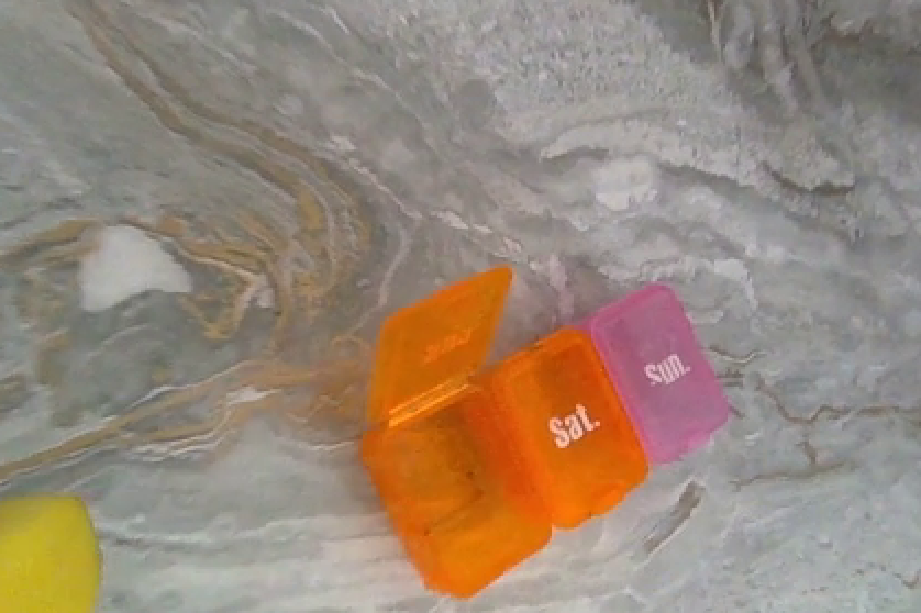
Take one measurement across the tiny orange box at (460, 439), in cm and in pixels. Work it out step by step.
Real size ≈ 5.7 cm
Endpoints: (376, 482), (602, 369)
Apparent size = √((602 − 376)² + (482 − 369)²) = 253 px
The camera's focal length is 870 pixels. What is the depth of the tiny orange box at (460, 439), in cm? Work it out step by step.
Distance from the camera = focal length × real size ÷ apparent size = 870 × 5.7 ÷ 253 = 19.6 cm
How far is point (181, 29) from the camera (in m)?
0.203
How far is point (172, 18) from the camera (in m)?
0.202
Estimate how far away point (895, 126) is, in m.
0.310
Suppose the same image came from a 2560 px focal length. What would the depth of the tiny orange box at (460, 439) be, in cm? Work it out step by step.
Distance from the camera = focal length × real size ÷ apparent size = 2560 × 5.7 ÷ 253 = 57.7 cm
